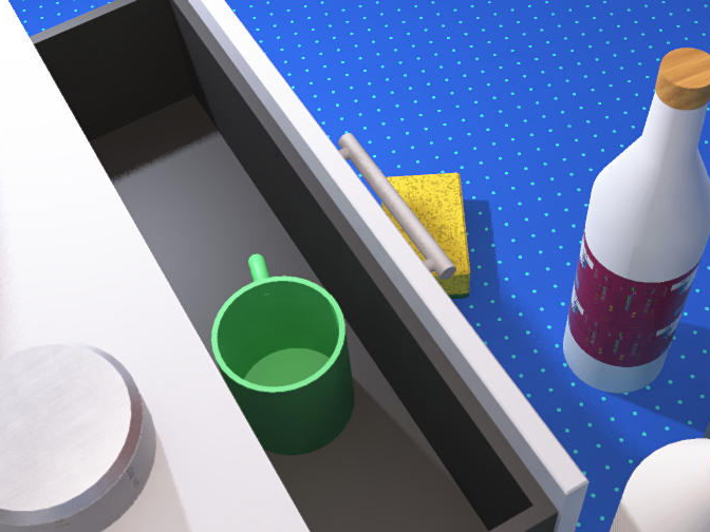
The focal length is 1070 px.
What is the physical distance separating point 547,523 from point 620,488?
0.291 metres

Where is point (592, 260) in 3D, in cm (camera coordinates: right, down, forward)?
(15.4, -0.4, 69.8)

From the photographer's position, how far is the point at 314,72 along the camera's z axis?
1011mm

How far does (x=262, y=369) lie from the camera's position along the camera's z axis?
64.8 centimetres

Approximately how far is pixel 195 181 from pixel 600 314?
29.2 cm

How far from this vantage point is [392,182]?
88.2cm

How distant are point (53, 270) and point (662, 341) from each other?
429mm

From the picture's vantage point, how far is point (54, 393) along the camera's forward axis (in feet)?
1.485

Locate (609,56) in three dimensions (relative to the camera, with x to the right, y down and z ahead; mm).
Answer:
(235, -194, 997)

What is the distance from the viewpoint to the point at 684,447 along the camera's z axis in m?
0.508

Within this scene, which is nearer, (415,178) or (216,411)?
(216,411)

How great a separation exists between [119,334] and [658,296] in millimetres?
359

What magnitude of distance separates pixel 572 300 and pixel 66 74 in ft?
1.266

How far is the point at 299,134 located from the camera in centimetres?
59.5

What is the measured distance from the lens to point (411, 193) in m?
0.874

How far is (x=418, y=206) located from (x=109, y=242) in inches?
14.65

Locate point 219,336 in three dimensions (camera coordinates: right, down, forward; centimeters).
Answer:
(-7.4, 3.8, 58.2)

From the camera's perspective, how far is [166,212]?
726mm

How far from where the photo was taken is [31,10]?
108.8 cm
